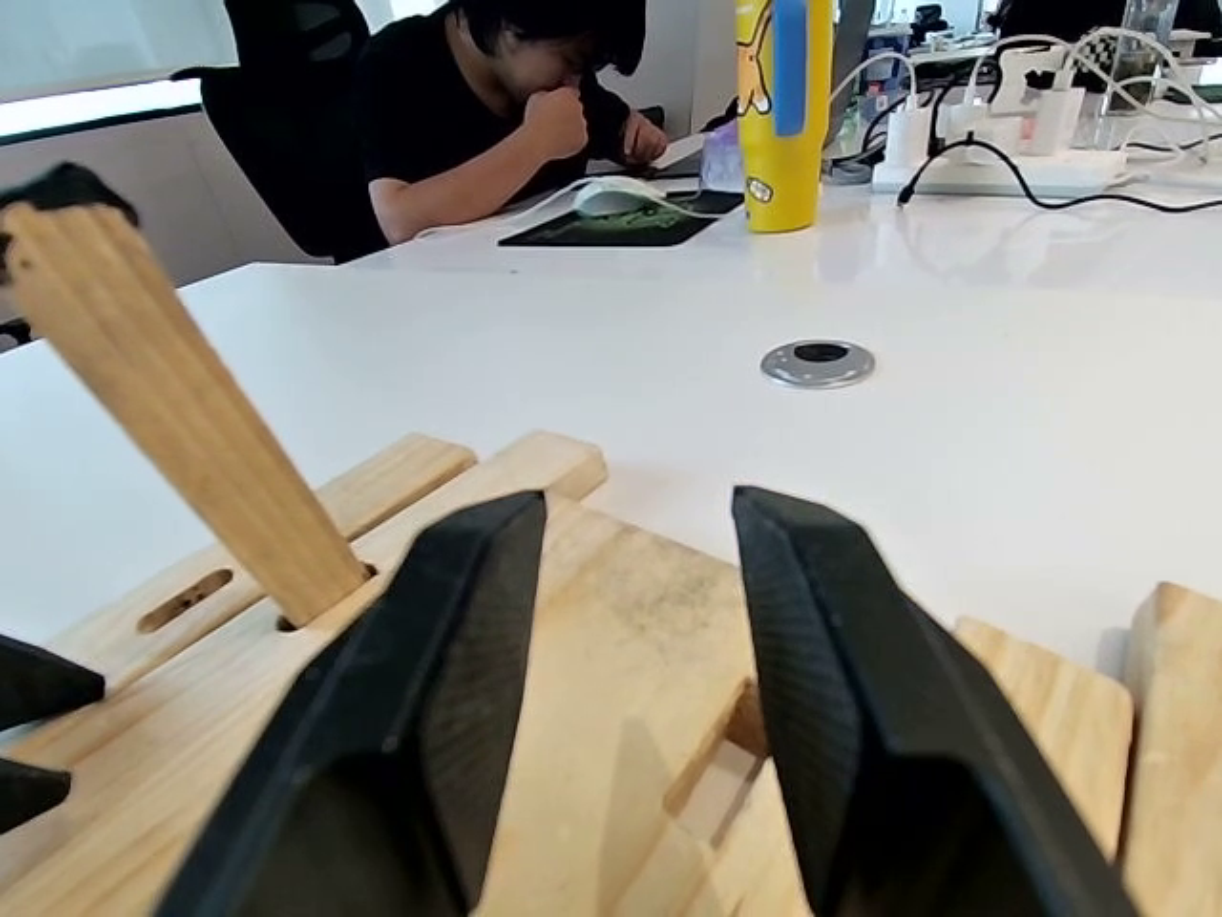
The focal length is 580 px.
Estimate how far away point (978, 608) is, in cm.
16.8
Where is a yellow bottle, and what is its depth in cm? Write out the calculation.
Location: (783, 33)
Opposite edges: (739, 116), (827, 116)
Size in pixels = 827 - 739 = 88 px
Real size ~ 7.6 cm
Distance from the camera = focal length * real size / size in pixels = 580 * 7.6 / 88 = 50.1 cm
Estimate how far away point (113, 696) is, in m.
0.161
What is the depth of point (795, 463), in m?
0.238
